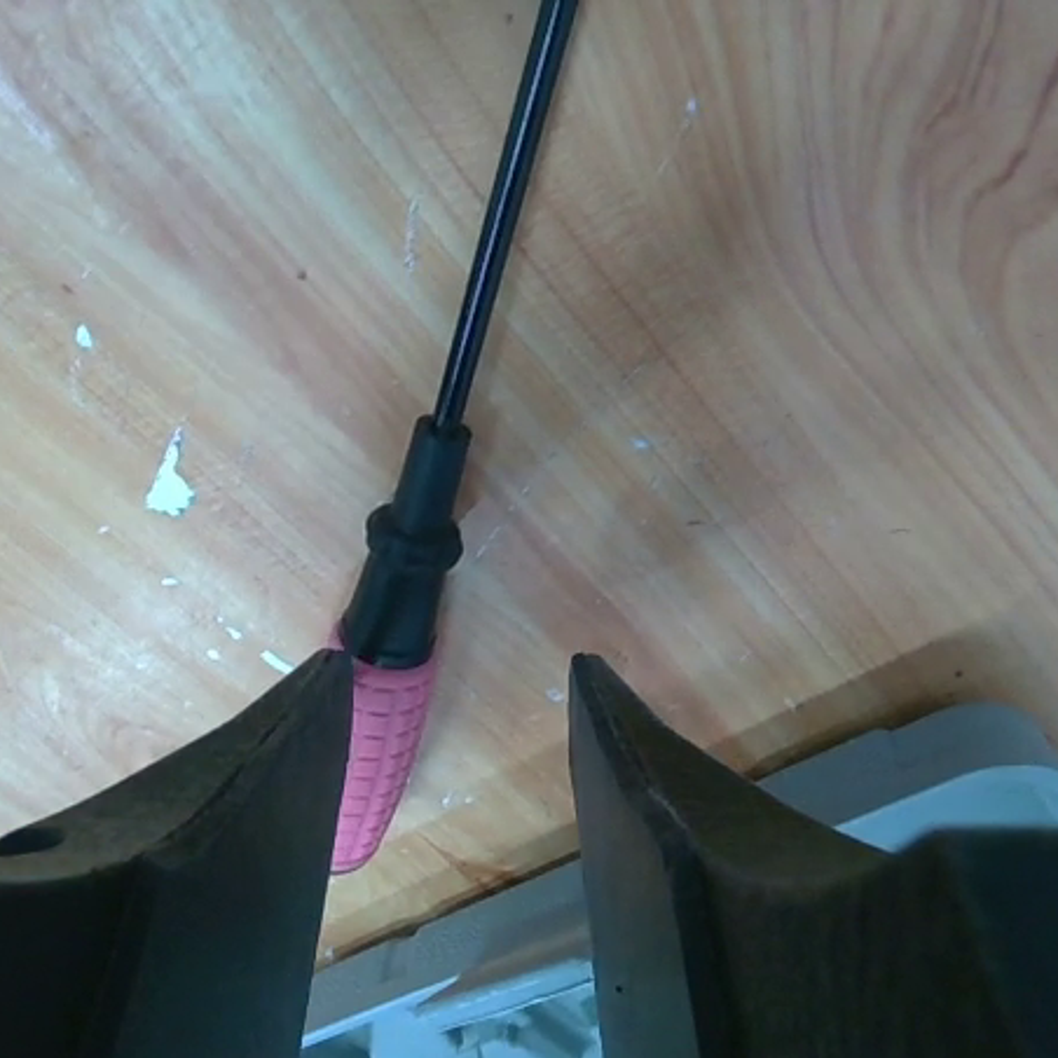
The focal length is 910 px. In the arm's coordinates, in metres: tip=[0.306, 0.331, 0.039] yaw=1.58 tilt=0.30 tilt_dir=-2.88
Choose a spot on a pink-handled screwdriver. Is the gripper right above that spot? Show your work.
Pink-handled screwdriver: pixel (387, 630)
Where the gripper would land: (469, 601)
Offset right in the picture ≈ -0.012 m
Offset up in the picture ≈ 0.004 m
Picture right, in the arm's axes = (cos(yaw), sin(yaw)) = (cos(1.58), sin(1.58)) = (-0.009, 1.000)
Picture up, in the arm's axes = (-sin(yaw), cos(yaw)) = (-1.000, -0.009)
Move = offset right × picture right + offset up × picture up = -0.012 × (-0.009, 1.000) + 0.004 × (-1.000, -0.009) = (-0.004, -0.012) m
Target = tip + move = (0.306, 0.331) + (-0.004, -0.012) = (0.302, 0.319) m
Distance to move = √((-0.004)² + (-0.012)²) = 0.013 m
Lined up (within 0.02 m)? 0.013 < 0.02, so yes
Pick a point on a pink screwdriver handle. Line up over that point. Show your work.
Pink screwdriver handle: pixel (392, 701)
Where the gripper would land: (469, 601)
Offset right in the picture ≈ -0.011 m
Offset up in the picture ≈ -0.009 m
Picture right, in the arm's axes = (cos(yaw), sin(yaw)) = (cos(1.58), sin(1.58)) = (-0.009, 1.000)
Picture up, in the arm's axes = (-sin(yaw), cos(yaw)) = (-1.000, -0.009)
Move = offset right × picture right + offset up × picture up = -0.011 × (-0.009, 1.000) + (-0.009) × (-1.000, -0.009) = (0.009, -0.011) m
Target = tip + move = (0.306, 0.331) + (0.009, -0.011) = (0.315, 0.320) m
Distance to move = √(0.009² + (-0.011)²) = 0.014 m
Lined up already (within 0.02 m)? 0.014 < 0.02, so yes
